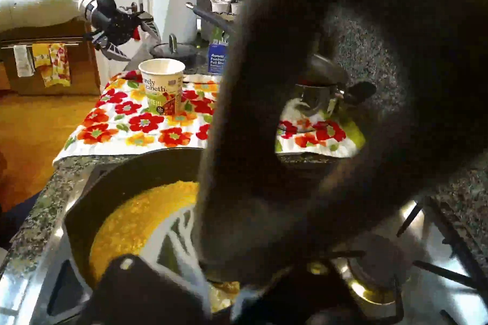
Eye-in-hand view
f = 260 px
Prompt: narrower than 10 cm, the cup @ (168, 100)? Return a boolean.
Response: true

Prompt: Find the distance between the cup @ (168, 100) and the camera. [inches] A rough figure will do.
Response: 20 in

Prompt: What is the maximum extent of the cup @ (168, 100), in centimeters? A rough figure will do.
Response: 12 cm

